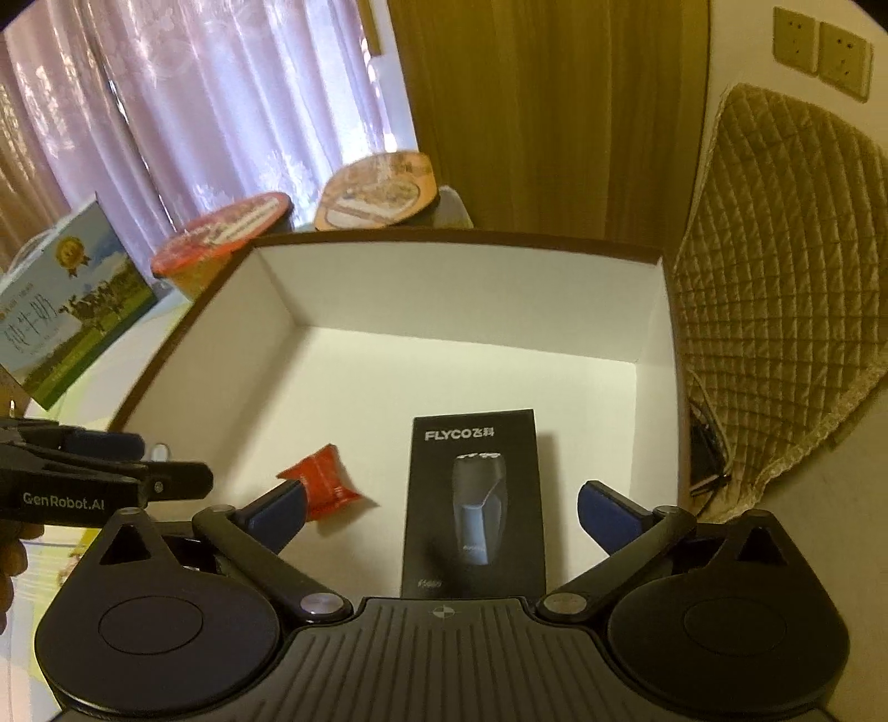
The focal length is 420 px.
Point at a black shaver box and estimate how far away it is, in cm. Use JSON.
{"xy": [473, 532], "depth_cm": 21.6}
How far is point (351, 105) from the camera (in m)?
1.038
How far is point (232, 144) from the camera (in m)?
1.065
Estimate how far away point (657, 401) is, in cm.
22.1
